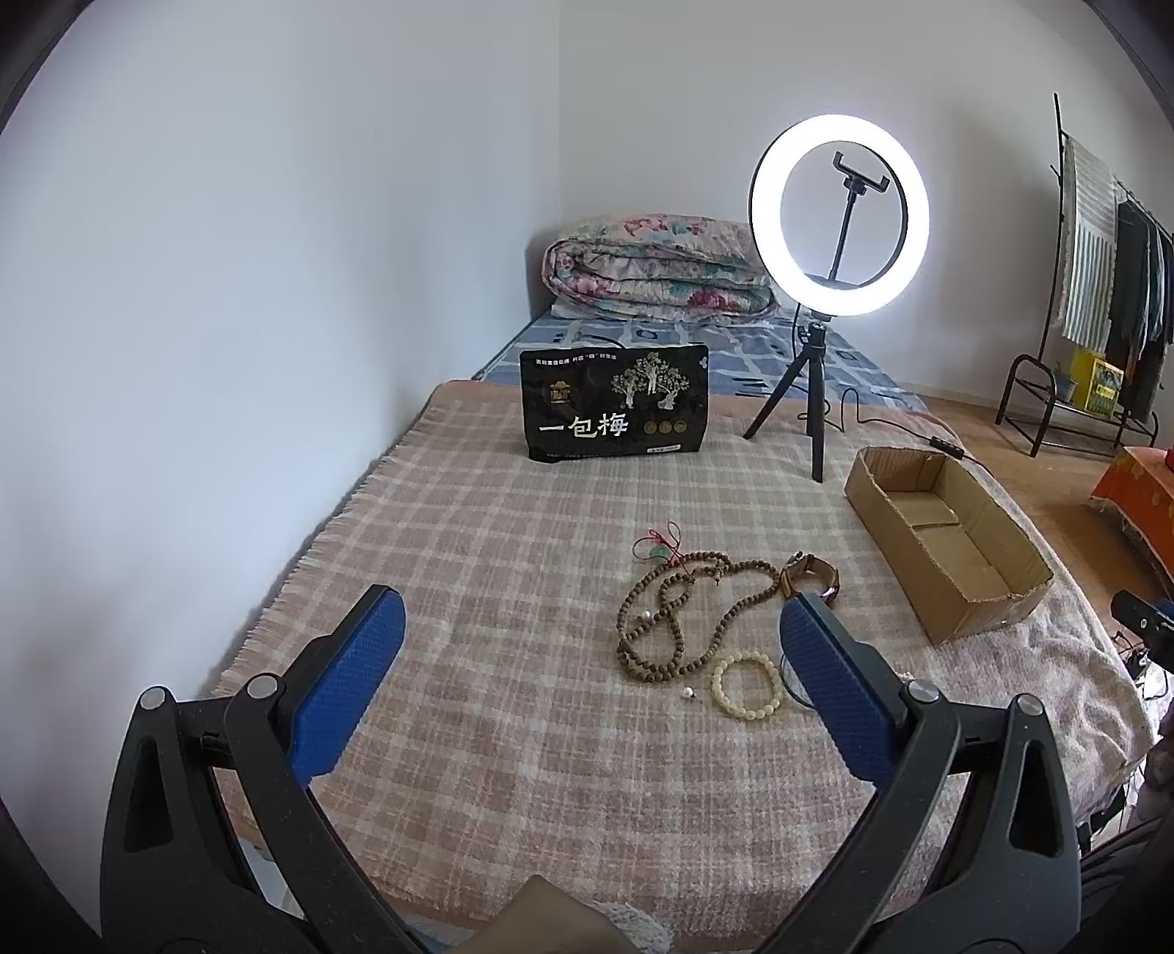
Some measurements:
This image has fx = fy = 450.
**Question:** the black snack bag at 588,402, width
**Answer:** 13.7 cm.

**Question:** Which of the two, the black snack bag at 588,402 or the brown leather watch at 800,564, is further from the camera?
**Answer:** The black snack bag.

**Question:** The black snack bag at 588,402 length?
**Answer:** 23.2 cm.

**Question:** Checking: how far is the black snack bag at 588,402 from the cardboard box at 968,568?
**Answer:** 50.3 cm.

